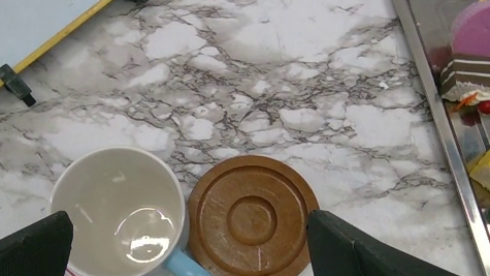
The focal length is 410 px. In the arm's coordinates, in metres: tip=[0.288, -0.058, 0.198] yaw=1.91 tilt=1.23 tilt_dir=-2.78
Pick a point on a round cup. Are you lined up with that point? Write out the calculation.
Round cup: pixel (121, 197)
Where the gripper would land if lowered straight down: (211, 271)
Gap right in the picture ≈ -0.068 m
Gap up in the picture ≈ 0.053 m
Picture right, in the arm's axes = (cos(yaw), sin(yaw)) = (cos(1.91), sin(1.91)) = (-0.333, 0.943)
Picture up, in the arm's axes = (-sin(yaw), cos(yaw)) = (-0.943, -0.333)
Move = gap right · picture right + gap up · picture up = -0.068 · (-0.333, 0.943) + 0.053 · (-0.943, -0.333) = (-0.027, -0.082) m
Goal = tip + move = (0.288, -0.058) + (-0.027, -0.082) = (0.261, -0.140) m
Length of the move = √((-0.027)² + (-0.082)²) = 0.086 m
Lined up (within 0.02 m)? 0.086 ≥ 0.02, so no
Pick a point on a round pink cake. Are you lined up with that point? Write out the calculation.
Round pink cake: pixel (488, 29)
Where the gripper would land if lowered straight down: (211, 271)
Gap right in the picture ≈ 0.235 m
Gap up in the picture ≈ 0.192 m
Picture right, in the arm's axes = (cos(yaw), sin(yaw)) = (cos(1.91), sin(1.91)) = (-0.333, 0.943)
Picture up, in the arm's axes = (-sin(yaw), cos(yaw)) = (-0.943, -0.333)
Move = gap right · picture right + gap up · picture up = 0.235 · (-0.333, 0.943) + 0.192 · (-0.943, -0.333) = (-0.259, 0.158) m
Goal = tip + move = (0.288, -0.058) + (-0.259, 0.158) = (0.029, 0.100) m
Length of the move = √((-0.259)² + 0.158²) = 0.303 m
Lined up (within 0.02 m)? 0.303 ≥ 0.02, so no
